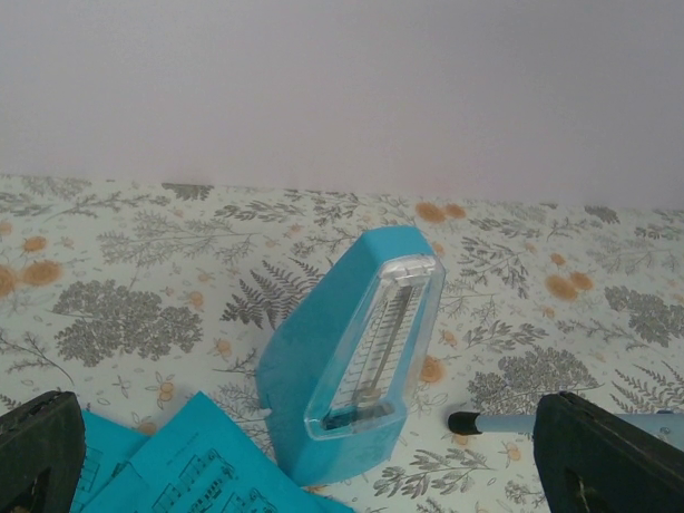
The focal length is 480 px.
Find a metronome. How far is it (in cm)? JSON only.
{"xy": [350, 358], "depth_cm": 29.2}
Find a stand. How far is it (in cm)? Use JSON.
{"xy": [463, 423], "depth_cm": 40.5}
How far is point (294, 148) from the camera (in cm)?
56.2
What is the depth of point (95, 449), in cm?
33.4
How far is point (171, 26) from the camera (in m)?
0.441
